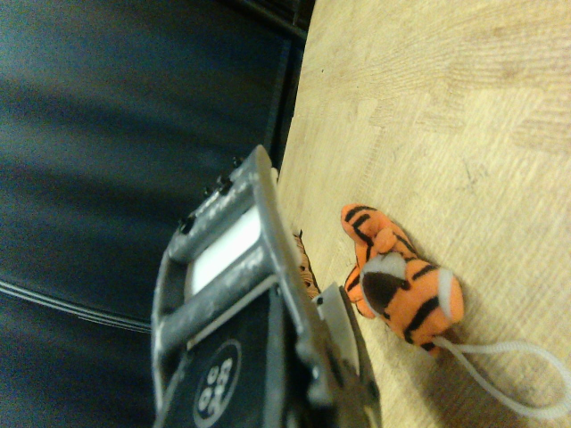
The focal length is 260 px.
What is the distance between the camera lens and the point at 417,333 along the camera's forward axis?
9.6 cm

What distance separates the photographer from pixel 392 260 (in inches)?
4.24

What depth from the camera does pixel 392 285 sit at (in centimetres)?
10.3

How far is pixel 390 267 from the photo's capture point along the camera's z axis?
107 millimetres

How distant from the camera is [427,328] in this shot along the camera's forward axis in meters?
0.093

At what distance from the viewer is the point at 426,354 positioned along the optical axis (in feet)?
0.353
